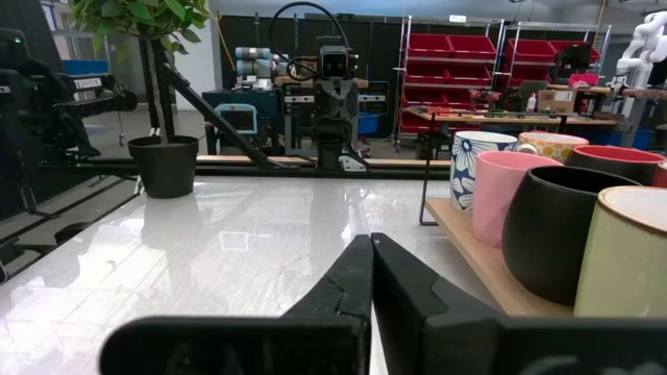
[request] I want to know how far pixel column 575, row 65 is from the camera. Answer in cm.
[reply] 349.0
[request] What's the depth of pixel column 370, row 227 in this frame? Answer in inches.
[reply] 20.8
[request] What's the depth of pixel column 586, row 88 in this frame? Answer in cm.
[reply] 303.3
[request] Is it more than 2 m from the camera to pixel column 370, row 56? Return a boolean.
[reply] true
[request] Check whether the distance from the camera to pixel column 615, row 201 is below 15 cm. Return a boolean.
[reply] false
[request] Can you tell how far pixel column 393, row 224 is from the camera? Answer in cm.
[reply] 54.4
